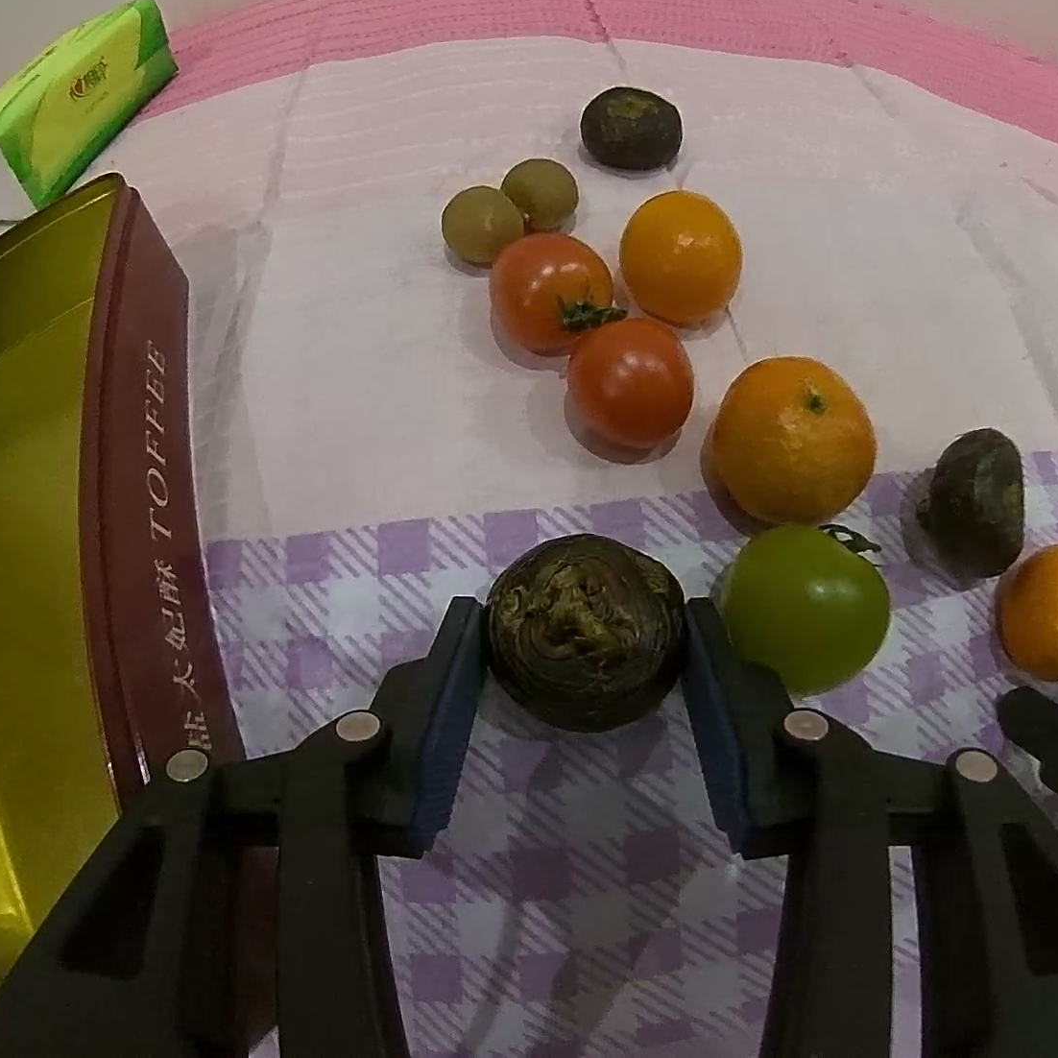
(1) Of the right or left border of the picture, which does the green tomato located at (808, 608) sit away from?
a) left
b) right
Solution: a
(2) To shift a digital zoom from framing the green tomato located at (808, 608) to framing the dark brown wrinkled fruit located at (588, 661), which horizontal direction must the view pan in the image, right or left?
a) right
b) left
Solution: b
